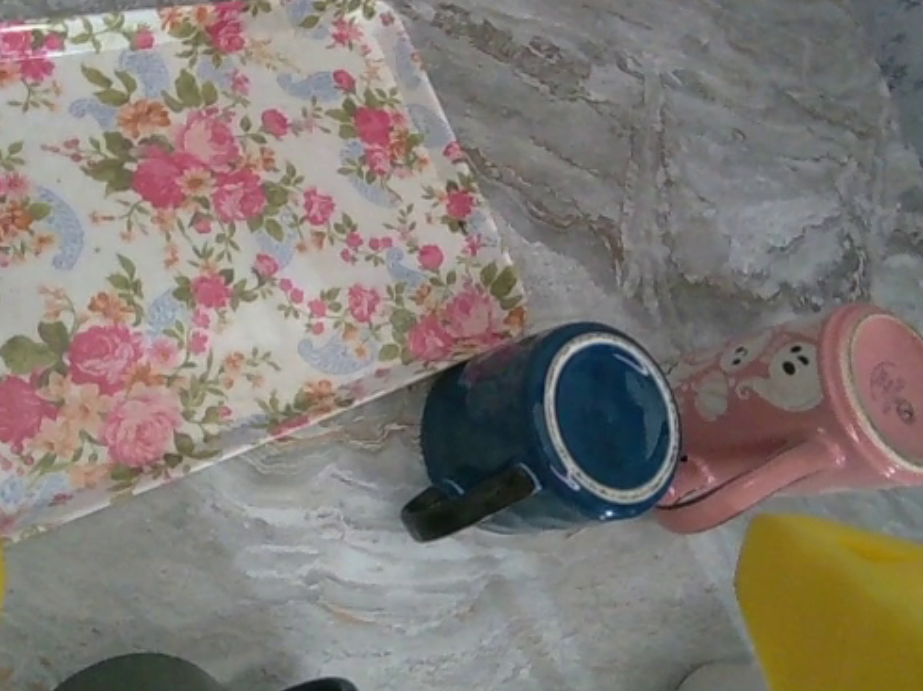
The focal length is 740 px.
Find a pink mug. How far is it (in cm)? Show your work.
Location: (831, 400)
Edges: (775, 328), (810, 492)
Span in pixels = √((810 − 775)² + (492 − 328)²) = 168 px
Real span ≈ 7.8 cm
Depth = focal length × real span ÷ span in pixels = 740 × 7.8 ÷ 168 = 34.4 cm
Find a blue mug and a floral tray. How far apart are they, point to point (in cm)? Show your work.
Blue mug: at (550, 432), depth ≈ 28.7 cm
Floral tray: at (136, 243), depth ≈ 32.9 cm
Offset in the image plane ≈ 18.9 cm
Depth offset = 32.9 − 28.7 = 4.2 cm
Straight-line distance = √(offset in the image plane² + depth offset²) = √(18.9² + 4.2²) = 19.4 cm
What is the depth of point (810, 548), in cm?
7.9
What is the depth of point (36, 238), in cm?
31.2
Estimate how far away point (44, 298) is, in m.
0.305
